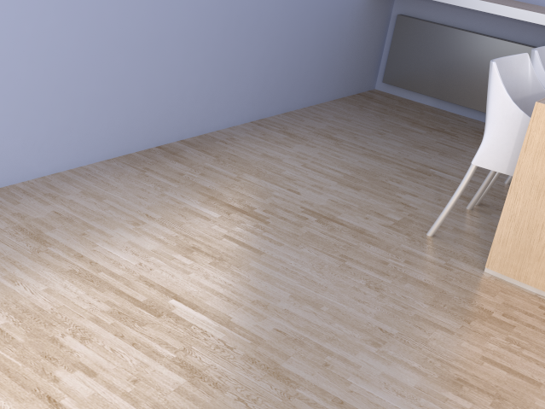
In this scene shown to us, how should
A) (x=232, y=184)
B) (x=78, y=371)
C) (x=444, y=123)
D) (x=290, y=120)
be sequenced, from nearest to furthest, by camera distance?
(x=78, y=371) < (x=232, y=184) < (x=290, y=120) < (x=444, y=123)

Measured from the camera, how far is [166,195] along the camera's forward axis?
10.8 feet

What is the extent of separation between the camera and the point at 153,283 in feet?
8.49

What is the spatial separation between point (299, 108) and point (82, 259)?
2559mm

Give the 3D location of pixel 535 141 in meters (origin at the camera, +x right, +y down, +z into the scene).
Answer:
(0.98, -0.24, 2.88)

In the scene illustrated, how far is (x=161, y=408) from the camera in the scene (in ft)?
6.57

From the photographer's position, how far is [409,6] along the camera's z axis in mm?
5467

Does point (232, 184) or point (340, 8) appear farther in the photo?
point (340, 8)

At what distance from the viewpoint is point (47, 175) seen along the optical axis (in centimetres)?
327

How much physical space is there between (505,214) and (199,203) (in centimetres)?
125

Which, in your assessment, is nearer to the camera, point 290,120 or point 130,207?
point 130,207

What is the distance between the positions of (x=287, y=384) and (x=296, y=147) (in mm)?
2161

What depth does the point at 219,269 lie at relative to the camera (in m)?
2.76

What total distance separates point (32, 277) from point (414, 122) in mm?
3213

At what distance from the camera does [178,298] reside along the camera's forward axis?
253 cm

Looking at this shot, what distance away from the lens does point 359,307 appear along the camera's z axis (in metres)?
2.68

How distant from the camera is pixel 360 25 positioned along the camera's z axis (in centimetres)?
521

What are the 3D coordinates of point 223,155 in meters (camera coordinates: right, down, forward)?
(-0.25, -0.25, 3.87)

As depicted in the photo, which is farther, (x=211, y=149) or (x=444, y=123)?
(x=444, y=123)

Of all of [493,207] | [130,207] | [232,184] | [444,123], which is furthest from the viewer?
[444,123]

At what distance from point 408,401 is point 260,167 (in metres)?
1.80

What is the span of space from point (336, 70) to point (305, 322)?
9.68 ft

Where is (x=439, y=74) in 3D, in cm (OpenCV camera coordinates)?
(118, -91, 538)
